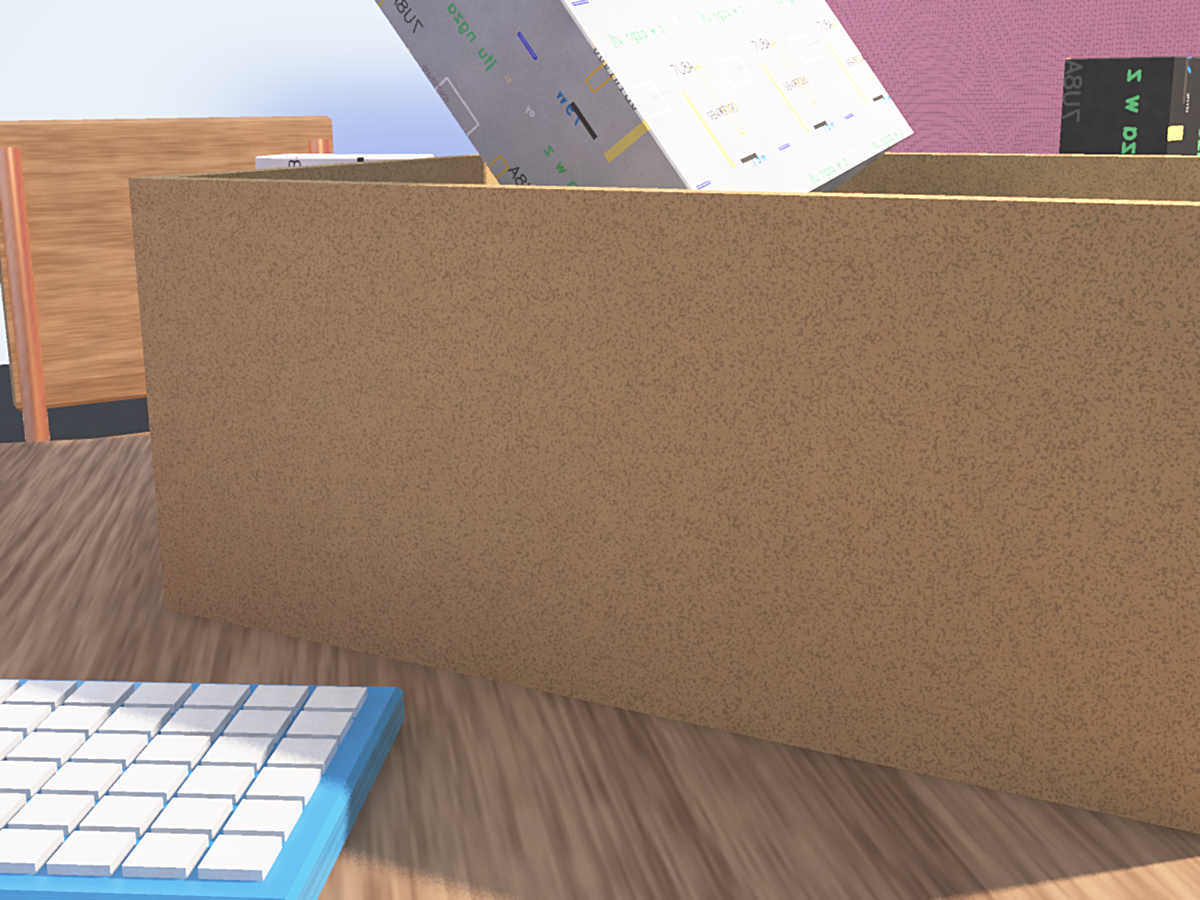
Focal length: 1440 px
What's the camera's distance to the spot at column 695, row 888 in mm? I'd estimate 371 millimeters.
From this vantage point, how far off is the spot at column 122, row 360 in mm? Estimated at 1786 millimeters.
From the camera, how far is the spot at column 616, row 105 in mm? 469 millimeters, roughly.
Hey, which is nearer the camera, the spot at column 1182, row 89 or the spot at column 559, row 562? It looks like the spot at column 559, row 562 is nearer.
